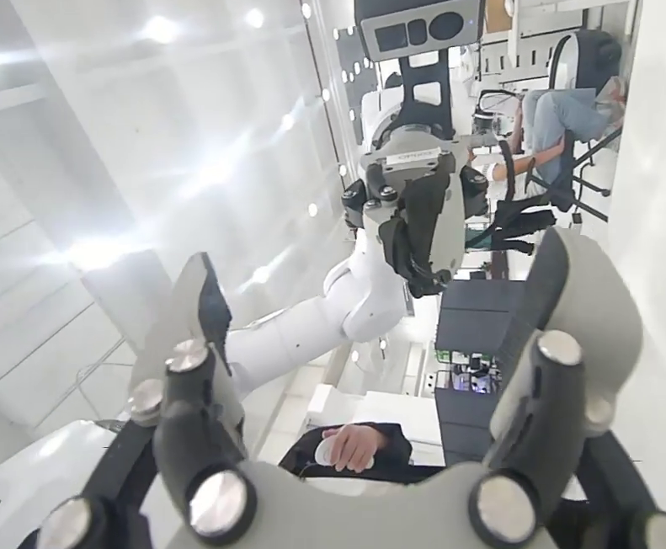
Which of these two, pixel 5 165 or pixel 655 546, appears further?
pixel 5 165

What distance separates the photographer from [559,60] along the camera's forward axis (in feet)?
7.695

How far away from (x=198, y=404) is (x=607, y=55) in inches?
113.06

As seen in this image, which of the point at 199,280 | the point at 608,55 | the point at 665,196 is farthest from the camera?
the point at 608,55

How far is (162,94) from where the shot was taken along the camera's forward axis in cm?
432.7

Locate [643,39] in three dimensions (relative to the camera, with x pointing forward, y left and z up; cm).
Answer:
(30.2, -28.8, 21.8)

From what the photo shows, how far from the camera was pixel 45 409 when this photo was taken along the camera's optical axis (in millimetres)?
4180

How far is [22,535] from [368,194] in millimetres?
380

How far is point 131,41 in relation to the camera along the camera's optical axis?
411.5 centimetres

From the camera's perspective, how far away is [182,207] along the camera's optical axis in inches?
184.56

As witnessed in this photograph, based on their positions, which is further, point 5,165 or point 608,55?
point 5,165

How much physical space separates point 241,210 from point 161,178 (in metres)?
1.156

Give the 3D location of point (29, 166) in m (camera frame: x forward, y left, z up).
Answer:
(3.795, 2.889, 1.069)

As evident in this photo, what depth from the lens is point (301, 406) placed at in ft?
16.872

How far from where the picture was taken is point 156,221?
4500 mm

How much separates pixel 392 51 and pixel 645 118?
27.8 centimetres

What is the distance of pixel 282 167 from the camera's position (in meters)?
5.801

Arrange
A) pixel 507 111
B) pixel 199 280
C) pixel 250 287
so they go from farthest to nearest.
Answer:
pixel 250 287, pixel 507 111, pixel 199 280

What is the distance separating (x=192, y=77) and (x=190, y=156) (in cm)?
97.2

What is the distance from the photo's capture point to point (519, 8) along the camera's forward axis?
6.452 ft

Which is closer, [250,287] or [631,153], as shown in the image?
[631,153]

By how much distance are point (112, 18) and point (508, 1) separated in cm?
404.7

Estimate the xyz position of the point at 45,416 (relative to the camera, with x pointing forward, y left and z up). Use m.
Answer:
(4.188, 2.831, -1.376)
